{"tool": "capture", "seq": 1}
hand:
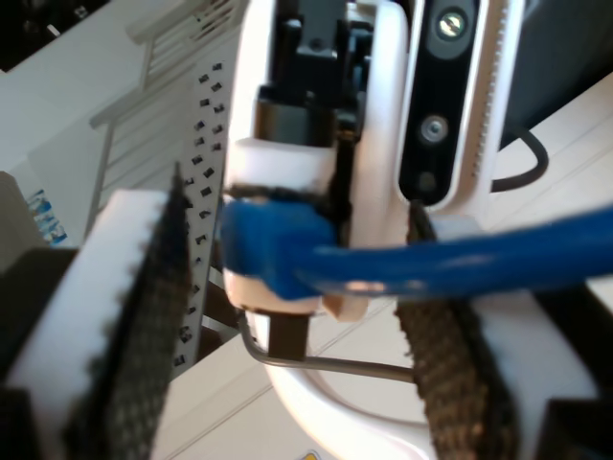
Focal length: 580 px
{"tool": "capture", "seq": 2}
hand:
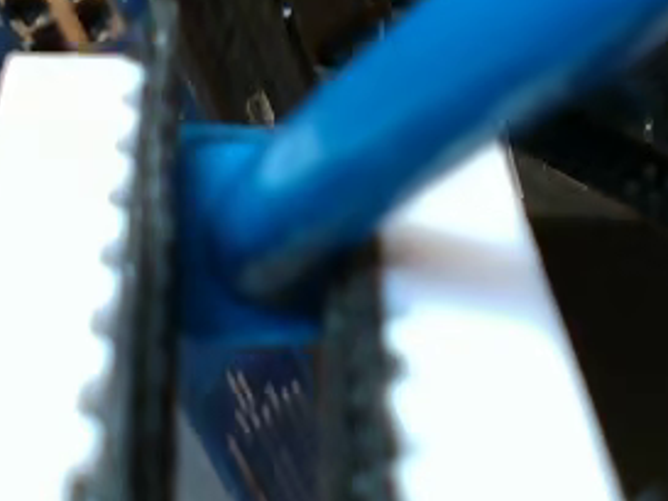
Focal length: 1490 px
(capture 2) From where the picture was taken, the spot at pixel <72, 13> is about 0.36 m away.
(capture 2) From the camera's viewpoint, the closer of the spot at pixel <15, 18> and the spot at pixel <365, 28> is the spot at pixel <15, 18>.
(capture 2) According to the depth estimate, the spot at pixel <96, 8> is 0.36 m from the camera.
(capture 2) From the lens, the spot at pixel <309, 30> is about 0.40 m away.
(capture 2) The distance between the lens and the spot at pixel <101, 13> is 0.37 m.
